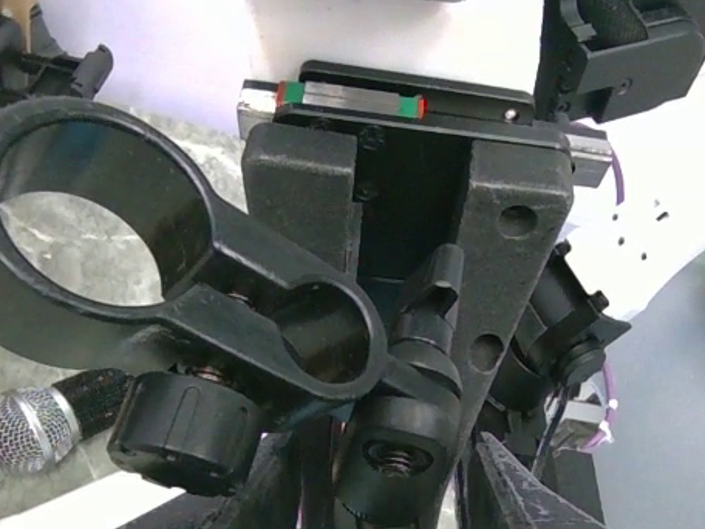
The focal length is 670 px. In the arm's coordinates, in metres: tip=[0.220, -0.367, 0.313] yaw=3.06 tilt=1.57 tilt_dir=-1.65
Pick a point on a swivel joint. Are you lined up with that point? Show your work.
Swivel joint: at (390, 455)
Going straight down, the gripper lands at: (385, 442)
Gap right in the picture ≈ -0.008 m
Gap up in the picture ≈ -0.021 m
Picture right, in the arm's axes = (cos(yaw), sin(yaw)) = (cos(3.06), sin(3.06)) = (-0.997, 0.082)
Picture up, in the arm's axes = (-sin(yaw), cos(yaw)) = (-0.082, -0.997)
Move = gap right × picture right + gap up × picture up = -0.008 × (-0.997, 0.082) + (-0.021) × (-0.082, -0.997) = (0.010, 0.020) m
Target = tip + move = (0.220, -0.367) + (0.010, 0.020) = (0.230, -0.347) m
Length of the move = √(0.010² + 0.020²) = 0.022 m
Lined up (within 0.02 m)? 0.022 ≥ 0.02, so no
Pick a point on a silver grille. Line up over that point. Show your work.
Silver grille: at (30, 427)
Going straight down, the gripper lands at: (385, 442)
Gap right in the picture ≈ -0.135 m
Gap up in the picture ≈ 0.120 m
Picture right, in the arm's axes = (cos(yaw), sin(yaw)) = (cos(3.06), sin(3.06)) = (-0.997, 0.082)
Picture up, in the arm's axes = (-sin(yaw), cos(yaw)) = (-0.082, -0.997)
Move = gap right × picture right + gap up × picture up = -0.135 × (-0.997, 0.082) + 0.120 × (-0.082, -0.997) = (0.125, -0.131) m
Target = tip + move = (0.220, -0.367) + (0.125, -0.131) = (0.345, -0.498) m
Length of the move = √(0.125² + (-0.131)²) = 0.181 m
Lined up to begin with (within 0.02 m)? 0.181 ≥ 0.02, so no
